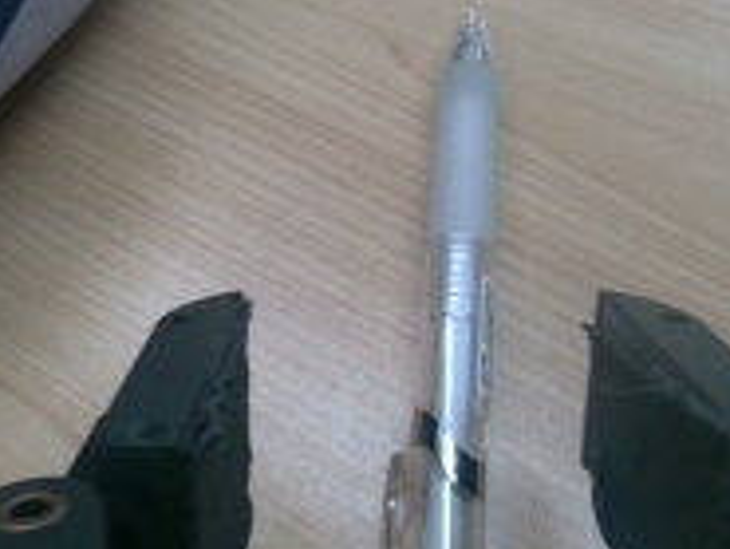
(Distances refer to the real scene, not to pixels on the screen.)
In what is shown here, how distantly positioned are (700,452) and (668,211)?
0.09m

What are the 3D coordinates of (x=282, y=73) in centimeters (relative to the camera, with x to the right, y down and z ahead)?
(-1.7, -4.1, 17.6)

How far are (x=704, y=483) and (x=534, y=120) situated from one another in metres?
0.10

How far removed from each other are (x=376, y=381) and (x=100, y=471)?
76mm

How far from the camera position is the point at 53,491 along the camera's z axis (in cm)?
6.8

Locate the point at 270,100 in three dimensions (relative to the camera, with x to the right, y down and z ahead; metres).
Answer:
(-0.019, -0.034, 0.172)

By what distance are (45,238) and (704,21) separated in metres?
0.14

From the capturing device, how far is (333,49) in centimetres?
17.9

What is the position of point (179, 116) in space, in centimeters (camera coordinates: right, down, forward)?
(-3.7, -3.1, 17.1)

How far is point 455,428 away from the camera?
13.8 centimetres

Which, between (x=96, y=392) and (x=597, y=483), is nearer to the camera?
(x=597, y=483)

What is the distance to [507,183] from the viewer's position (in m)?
0.16

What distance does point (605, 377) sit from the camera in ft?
0.31

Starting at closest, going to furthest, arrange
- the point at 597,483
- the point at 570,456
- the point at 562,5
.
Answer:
the point at 597,483 → the point at 570,456 → the point at 562,5

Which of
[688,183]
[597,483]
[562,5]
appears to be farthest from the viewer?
[562,5]

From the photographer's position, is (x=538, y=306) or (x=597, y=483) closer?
(x=597, y=483)

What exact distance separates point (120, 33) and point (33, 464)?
0.307ft

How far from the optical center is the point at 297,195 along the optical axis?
0.529ft

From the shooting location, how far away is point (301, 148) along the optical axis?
0.546ft

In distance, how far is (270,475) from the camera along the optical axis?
136 millimetres

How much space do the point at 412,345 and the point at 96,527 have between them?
87mm

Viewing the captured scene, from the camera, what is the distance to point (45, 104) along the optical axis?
17.4 centimetres

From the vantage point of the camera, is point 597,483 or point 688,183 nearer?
point 597,483
